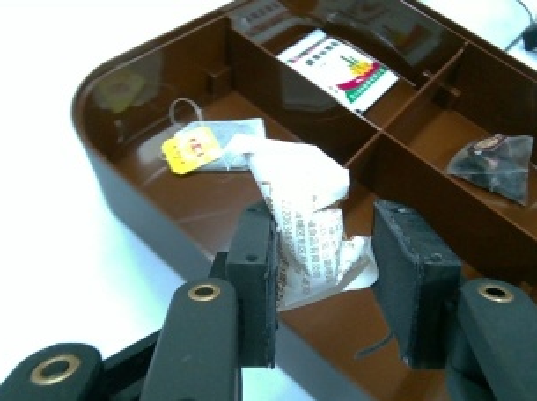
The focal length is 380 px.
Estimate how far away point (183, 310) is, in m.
0.063
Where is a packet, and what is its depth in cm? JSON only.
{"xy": [307, 218], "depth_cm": 9.5}
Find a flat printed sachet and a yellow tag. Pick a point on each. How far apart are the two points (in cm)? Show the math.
Flat printed sachet: at (342, 69), depth ≈ 30.4 cm
Yellow tag: at (191, 148), depth ≈ 24.0 cm
Gap across the image ≈ 12.7 cm
Depth gap = 30.4 - 24.0 = 6.4 cm
Distance = sqrt(gap across the image^2 + depth gap^2) = sqrt(12.7^2 + 6.4^2) = 14.2 cm
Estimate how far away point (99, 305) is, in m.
0.194
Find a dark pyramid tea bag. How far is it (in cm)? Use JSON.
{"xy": [497, 162], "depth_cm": 25.8}
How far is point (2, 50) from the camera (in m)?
0.266
